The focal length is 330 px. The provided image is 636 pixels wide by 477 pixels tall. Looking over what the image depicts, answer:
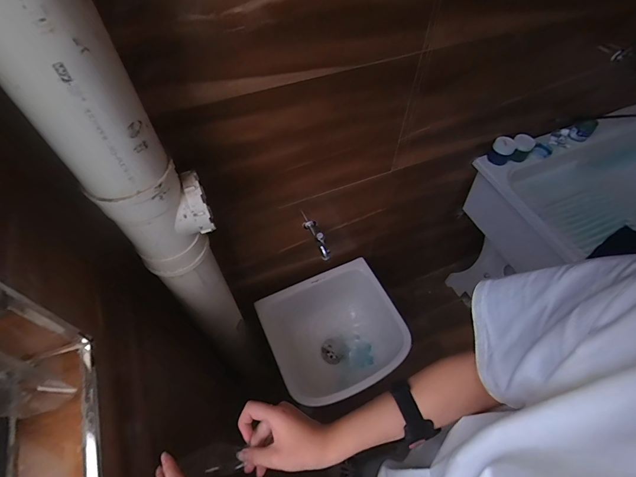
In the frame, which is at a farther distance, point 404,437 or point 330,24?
point 330,24

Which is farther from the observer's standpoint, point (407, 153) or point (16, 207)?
point (407, 153)

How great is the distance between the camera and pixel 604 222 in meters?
0.957

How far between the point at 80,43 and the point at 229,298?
64.7 centimetres

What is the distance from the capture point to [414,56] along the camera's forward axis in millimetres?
633

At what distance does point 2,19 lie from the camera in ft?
0.851

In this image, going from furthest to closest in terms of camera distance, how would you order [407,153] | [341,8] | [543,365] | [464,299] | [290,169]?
[464,299] > [407,153] > [290,169] > [341,8] > [543,365]

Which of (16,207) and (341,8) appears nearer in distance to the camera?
(16,207)

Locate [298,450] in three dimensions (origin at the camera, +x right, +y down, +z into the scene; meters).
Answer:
(-0.023, 0.244, 0.385)

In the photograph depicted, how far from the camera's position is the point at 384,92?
674mm

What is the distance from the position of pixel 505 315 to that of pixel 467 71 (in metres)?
0.710

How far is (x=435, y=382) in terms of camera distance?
0.421 meters

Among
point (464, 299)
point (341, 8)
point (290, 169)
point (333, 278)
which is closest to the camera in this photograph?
point (341, 8)

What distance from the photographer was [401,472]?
0.463m

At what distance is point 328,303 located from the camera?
1161 millimetres

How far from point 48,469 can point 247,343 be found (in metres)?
0.502

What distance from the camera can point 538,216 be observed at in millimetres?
925

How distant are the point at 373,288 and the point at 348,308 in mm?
128

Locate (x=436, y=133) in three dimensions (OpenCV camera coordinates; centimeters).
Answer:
(30.3, -27.0, 85.3)

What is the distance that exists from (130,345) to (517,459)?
1.895 ft

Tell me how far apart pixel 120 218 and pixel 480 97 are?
3.293 ft

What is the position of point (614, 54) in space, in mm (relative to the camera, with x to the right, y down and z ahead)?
(900, -561, 1012)

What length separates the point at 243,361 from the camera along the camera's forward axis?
0.911 metres
